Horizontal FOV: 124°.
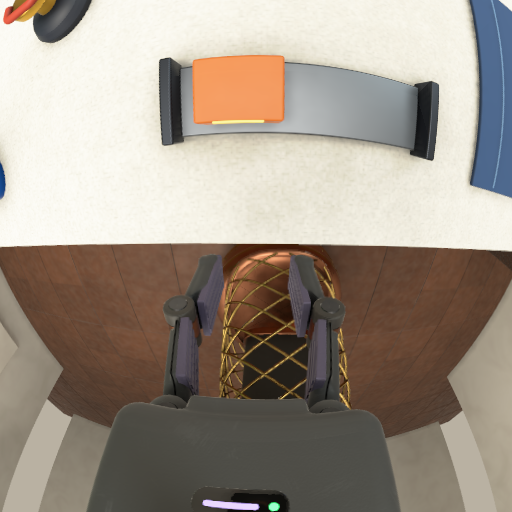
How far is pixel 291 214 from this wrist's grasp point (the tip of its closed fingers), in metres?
0.094

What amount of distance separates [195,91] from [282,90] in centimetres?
5.2

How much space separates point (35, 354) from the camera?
1475 mm

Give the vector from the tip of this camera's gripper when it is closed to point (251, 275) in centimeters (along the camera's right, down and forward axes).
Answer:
(-1.6, 5.5, 73.3)

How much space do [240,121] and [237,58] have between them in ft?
0.136

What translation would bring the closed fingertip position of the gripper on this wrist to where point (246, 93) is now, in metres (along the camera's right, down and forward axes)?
(-0.005, -0.113, -0.018)

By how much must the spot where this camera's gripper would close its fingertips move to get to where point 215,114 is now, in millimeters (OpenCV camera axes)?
(-24, -102, -11)

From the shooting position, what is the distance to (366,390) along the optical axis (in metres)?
1.715

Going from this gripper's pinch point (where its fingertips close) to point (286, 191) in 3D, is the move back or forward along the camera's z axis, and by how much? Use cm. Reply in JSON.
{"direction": "forward", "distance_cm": 6.0}

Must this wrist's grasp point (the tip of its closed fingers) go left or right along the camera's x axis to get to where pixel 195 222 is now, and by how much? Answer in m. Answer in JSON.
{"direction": "left", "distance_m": 0.055}

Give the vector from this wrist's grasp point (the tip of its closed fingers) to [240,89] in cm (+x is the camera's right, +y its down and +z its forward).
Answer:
(-0.9, -11.5, -1.9)

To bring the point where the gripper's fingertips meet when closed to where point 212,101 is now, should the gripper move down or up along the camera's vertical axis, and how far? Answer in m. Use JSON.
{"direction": "up", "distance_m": 0.109}

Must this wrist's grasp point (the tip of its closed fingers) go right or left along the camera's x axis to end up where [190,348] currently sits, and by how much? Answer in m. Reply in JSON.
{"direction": "left", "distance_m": 0.025}

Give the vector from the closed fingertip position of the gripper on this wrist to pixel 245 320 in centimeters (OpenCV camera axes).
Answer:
(-4.4, 25.8, 85.0)

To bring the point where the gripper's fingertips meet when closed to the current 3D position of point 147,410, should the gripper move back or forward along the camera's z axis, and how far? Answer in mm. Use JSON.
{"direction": "back", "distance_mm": 89}

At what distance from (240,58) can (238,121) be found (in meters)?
0.041

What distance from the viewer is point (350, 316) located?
1.239 m

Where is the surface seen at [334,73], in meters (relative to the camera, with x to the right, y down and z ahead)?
(0.060, -0.140, 0.137)

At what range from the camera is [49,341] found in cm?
159.0

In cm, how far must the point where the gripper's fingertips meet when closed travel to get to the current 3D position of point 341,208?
11.8
